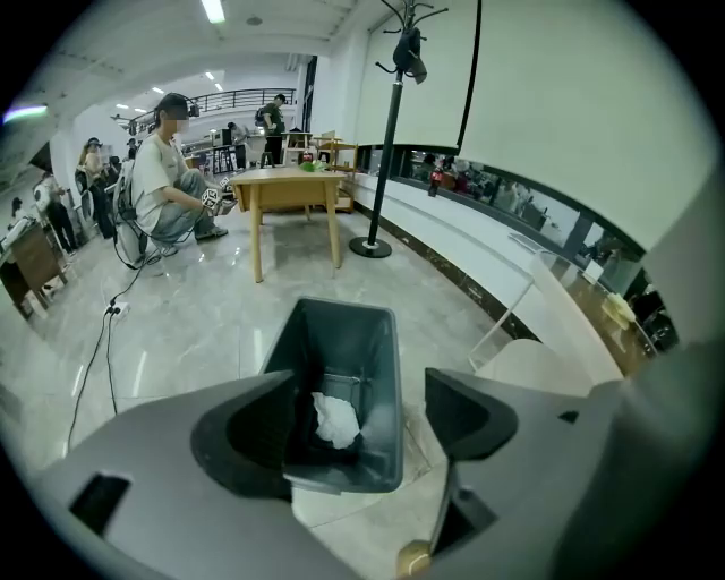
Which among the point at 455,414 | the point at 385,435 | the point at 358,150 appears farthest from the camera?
the point at 358,150

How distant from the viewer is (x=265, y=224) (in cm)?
129.4

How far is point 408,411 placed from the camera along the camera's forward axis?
0.421 metres

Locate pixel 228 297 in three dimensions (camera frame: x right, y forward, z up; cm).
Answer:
(-59.1, 64.5, -3.3)

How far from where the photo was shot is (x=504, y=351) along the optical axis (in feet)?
1.235

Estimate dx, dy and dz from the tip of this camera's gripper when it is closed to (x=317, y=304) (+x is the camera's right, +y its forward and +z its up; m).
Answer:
(-0.089, 0.196, 0.027)

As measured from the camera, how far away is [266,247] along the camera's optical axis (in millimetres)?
1002

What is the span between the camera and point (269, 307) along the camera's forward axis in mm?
643

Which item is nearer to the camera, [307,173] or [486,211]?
[307,173]

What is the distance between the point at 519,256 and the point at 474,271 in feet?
0.872

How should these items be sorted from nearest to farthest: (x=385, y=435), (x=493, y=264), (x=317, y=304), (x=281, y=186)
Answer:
(x=385, y=435) < (x=317, y=304) < (x=281, y=186) < (x=493, y=264)

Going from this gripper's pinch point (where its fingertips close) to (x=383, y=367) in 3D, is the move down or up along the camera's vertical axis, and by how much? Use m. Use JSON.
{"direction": "down", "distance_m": 0.077}

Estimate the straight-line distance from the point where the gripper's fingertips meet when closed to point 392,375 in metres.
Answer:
0.137

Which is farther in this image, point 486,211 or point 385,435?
point 486,211

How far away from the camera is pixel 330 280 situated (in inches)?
32.72

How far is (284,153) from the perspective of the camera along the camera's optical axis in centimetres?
265.8

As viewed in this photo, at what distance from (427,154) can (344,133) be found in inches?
53.42

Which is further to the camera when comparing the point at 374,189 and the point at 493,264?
the point at 374,189

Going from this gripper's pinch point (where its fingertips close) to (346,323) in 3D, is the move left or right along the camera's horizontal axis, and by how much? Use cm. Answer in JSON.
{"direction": "left", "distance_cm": 3.9}

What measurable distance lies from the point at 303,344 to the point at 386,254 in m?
0.878

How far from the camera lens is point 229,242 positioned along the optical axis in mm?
1010

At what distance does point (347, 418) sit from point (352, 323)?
229 mm

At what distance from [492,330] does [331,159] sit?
7.975 ft

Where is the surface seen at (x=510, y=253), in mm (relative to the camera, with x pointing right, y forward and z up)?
(655, 611, 163)

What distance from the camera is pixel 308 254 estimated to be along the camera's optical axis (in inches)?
39.17

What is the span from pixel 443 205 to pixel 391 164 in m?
1.041

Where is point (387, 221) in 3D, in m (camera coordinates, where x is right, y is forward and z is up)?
(0.225, 1.427, 0.599)
